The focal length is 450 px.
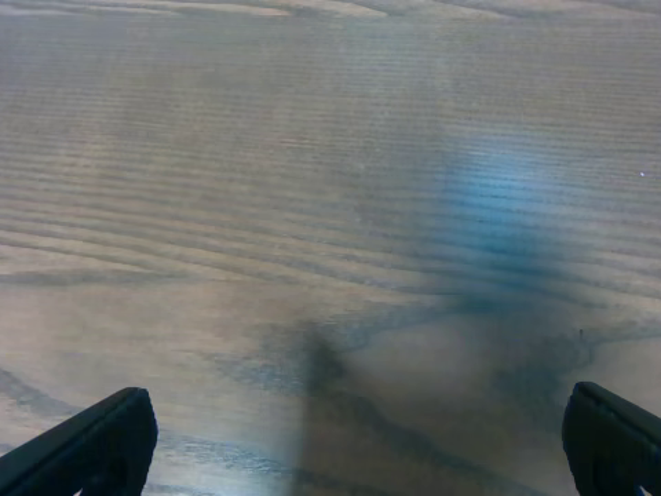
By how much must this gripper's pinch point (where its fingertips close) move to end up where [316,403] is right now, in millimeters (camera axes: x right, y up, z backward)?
(-9, -28, -84)

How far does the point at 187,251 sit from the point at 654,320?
207 mm

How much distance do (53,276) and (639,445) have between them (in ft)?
0.79

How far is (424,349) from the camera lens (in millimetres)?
183

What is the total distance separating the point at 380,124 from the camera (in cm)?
23.7

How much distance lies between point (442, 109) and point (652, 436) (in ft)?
0.65

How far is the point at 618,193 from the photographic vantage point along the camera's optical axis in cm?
20.2

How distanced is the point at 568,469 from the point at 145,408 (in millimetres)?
86

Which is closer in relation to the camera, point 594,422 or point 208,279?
point 594,422

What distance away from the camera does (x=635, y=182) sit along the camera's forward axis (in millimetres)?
204

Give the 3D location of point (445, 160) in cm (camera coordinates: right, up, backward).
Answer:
(5.8, 4.4, -22.2)

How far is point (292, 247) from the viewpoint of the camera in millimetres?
212

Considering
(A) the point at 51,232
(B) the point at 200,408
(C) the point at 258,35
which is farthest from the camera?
(C) the point at 258,35

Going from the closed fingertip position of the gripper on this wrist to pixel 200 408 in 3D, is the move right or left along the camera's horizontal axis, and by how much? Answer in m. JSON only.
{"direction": "left", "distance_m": 0.056}

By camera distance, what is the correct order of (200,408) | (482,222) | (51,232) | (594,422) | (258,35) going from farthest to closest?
1. (258,35)
2. (51,232)
3. (482,222)
4. (200,408)
5. (594,422)

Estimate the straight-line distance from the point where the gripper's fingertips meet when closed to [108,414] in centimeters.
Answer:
4.6

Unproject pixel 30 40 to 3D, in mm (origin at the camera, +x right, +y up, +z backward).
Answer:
(-201, 140, -307)

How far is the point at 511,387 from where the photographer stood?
0.17 metres

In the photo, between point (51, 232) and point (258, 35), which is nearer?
point (51, 232)

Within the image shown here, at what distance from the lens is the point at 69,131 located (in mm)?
264

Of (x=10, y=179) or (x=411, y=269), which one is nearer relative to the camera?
(x=411, y=269)

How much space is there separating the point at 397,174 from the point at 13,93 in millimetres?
247

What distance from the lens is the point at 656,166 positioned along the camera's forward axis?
0.676ft

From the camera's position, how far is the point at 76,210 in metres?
0.24

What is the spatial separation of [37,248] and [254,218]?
111mm

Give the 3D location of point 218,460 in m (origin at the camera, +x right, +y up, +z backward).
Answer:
(-0.044, -0.083, -0.175)

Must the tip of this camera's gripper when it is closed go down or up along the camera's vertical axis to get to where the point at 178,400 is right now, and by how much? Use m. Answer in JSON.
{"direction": "down", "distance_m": 0.029}
